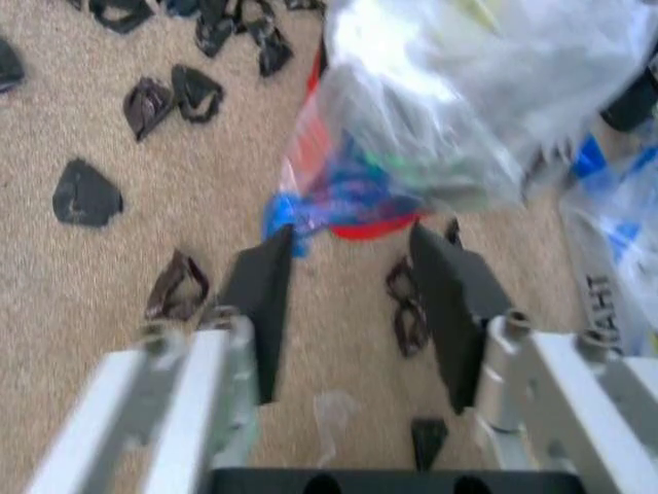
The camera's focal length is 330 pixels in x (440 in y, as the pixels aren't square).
**Question:** camera-to-point 605,260 minus camera-to-point 170,82?
A. 119mm B. 258mm C. 556mm D. 1199mm
**Answer:** A

**Question:** Distance, point 292,403 to point 170,82?
A. 339mm B. 506mm
**Answer:** A

**Question:** In this picture, how far from the camera is point 412,429?
A. 444mm B. 896mm
**Answer:** A

**Question:** camera to point 292,403 distance pls
A. 1461mm B. 402mm C. 951mm D. 618mm
**Answer:** B

